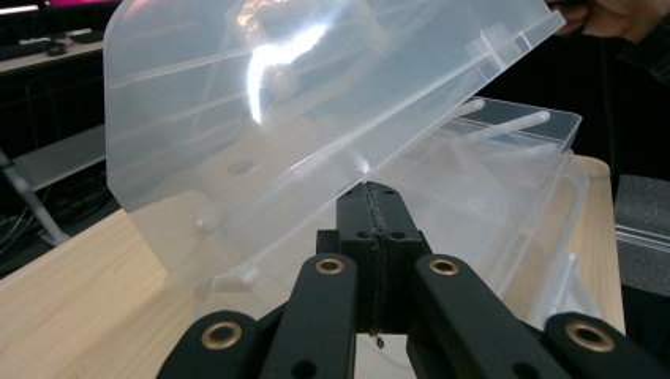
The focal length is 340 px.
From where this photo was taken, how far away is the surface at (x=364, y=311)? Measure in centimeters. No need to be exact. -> Approximately 8 centimeters.
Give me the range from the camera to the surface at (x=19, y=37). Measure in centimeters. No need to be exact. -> It's 131 centimeters away.
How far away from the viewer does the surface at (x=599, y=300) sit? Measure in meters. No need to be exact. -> I'd estimate 0.32 meters.
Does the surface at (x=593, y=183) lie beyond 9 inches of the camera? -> Yes
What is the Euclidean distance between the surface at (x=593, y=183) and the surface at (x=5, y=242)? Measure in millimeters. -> Straight line: 2095 millimeters.
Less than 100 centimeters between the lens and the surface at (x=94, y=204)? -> No
